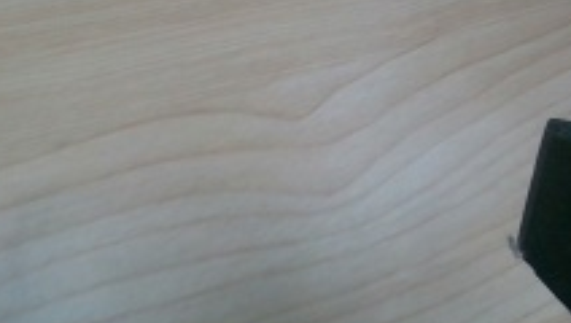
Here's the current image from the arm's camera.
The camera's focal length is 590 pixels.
sensor-to-pixel (x=208, y=203) distance:
15.4 cm
sensor-to-pixel (x=25, y=316) distance:
13.0 cm
sensor-to-pixel (x=162, y=60) distance:
17.5 cm
sensor-to-pixel (x=308, y=178) distance:
16.3 cm
sensor-to-pixel (x=434, y=9) distance:
21.0 cm
sensor-to-pixel (x=459, y=205) distance:
16.6 cm
range to pixel (x=413, y=28):
20.2 cm
